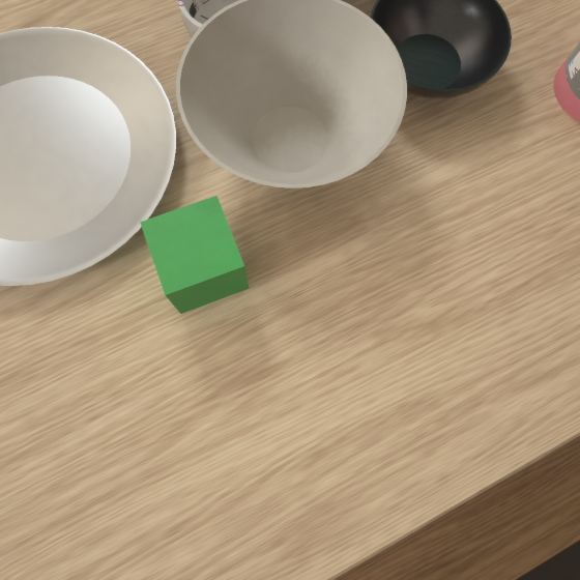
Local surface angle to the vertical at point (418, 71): 90 deg
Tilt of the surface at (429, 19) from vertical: 49 deg
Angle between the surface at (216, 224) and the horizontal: 0 deg
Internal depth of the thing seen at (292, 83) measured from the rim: 5 centimetres
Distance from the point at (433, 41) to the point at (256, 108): 13 centimetres
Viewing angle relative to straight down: 16 deg
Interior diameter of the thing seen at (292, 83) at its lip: 12 centimetres
